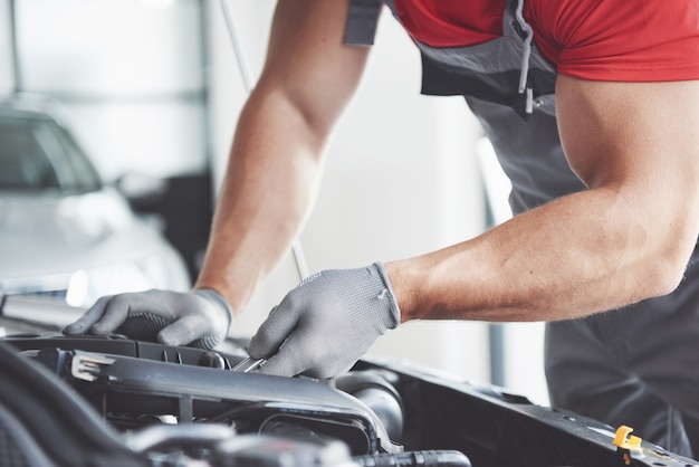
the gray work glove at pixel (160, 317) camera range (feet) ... 5.1
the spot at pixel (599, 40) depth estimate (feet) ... 4.7
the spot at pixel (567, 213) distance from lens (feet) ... 4.6
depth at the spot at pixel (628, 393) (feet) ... 5.9
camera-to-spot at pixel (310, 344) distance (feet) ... 4.5
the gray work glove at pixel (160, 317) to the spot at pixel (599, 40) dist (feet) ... 1.8
